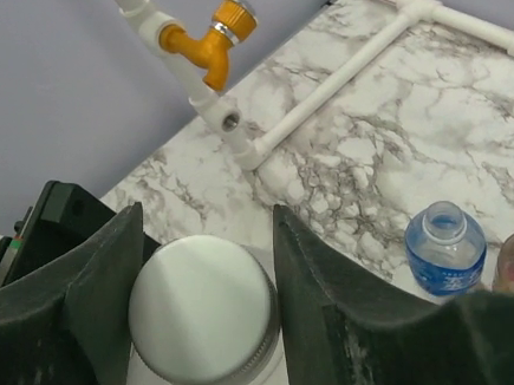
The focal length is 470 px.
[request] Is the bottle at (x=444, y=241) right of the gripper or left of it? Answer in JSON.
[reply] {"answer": "right"}
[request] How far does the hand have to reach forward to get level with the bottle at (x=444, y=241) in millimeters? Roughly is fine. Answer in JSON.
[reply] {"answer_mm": 94}
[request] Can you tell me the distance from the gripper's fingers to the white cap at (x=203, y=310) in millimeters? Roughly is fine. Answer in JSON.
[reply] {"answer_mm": 33}
